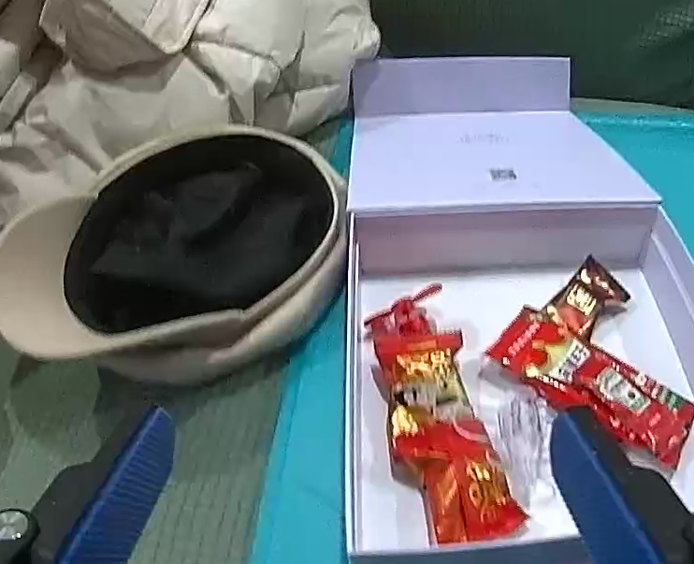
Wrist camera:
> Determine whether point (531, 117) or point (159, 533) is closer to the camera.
Point (159, 533)
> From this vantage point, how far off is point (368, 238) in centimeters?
38.5 cm
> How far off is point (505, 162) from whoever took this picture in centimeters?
41.8 cm
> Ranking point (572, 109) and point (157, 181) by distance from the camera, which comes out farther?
Point (572, 109)
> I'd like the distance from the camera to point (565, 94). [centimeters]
53.5 cm
